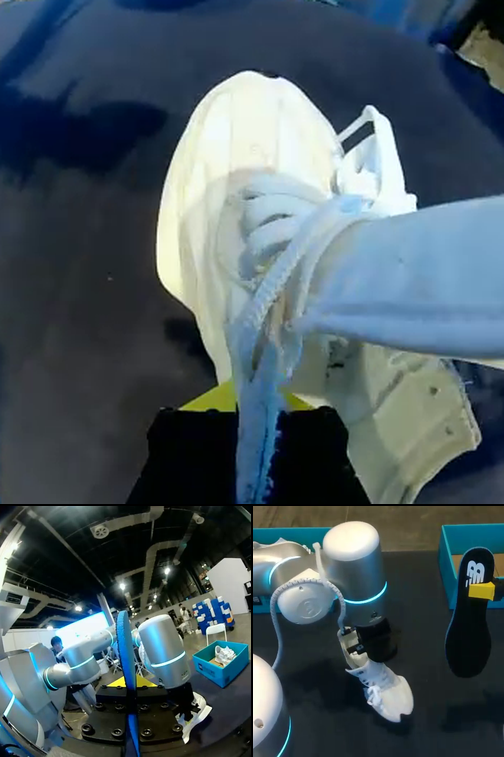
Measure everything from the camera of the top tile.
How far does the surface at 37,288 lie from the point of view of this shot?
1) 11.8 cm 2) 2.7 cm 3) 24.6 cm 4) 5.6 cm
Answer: 3
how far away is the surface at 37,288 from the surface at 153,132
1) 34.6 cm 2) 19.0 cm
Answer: 2
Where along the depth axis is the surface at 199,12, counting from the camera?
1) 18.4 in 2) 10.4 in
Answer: 2
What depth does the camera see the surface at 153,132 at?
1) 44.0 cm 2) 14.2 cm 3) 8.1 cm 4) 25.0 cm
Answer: 4
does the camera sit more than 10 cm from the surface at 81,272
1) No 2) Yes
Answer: 2
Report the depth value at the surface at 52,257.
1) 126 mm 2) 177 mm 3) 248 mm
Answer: 3
